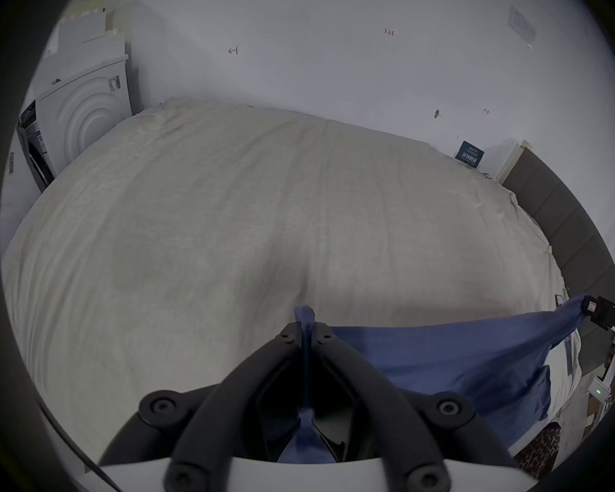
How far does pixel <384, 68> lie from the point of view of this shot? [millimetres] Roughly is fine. It's roughly 595 mm from the lens.
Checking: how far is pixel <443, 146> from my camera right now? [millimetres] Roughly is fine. It's roughly 818 mm from the lens.
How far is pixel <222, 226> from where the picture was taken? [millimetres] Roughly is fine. Looks like 299 mm.
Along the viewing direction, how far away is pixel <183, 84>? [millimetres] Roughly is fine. Maybe 680 mm.
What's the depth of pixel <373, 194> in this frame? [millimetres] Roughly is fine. Close to 417 mm.
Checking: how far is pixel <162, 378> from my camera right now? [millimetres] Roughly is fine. Looks like 161 mm.
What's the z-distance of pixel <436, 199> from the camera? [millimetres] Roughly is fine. Approximately 472 mm.
